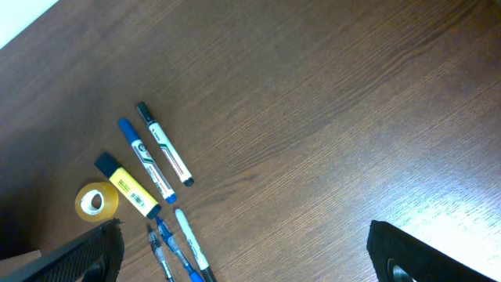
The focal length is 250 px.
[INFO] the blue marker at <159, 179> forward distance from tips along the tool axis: 22.1 cm.
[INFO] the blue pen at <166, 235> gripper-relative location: Left by 11.4 cm, down by 19.3 cm and forward by 19.0 cm.
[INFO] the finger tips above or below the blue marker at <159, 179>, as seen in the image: Below.
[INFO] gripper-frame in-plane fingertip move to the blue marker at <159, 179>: Left by 12.3 cm and down by 12.2 cm.
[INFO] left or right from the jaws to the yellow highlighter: Left.
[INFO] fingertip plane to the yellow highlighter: 21.2 cm.
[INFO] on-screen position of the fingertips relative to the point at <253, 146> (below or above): Below.
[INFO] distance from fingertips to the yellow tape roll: 33.3 cm.
